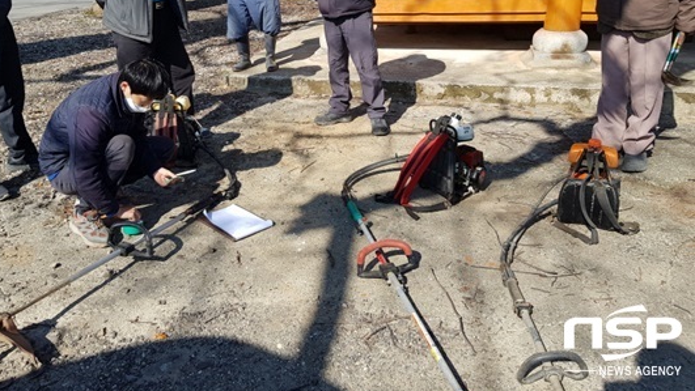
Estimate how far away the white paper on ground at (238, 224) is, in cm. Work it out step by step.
Endpoints: (203, 214), (273, 224)
Actual size: about 39.9 cm
Apparent size = sqrt((273 - 203)^2 + (224 - 214)^2) = 71 px
Focal length: about 610 px
Distance = focal length * actual size / apparent size = 610 * 39.9 / 71 = 342.8 cm
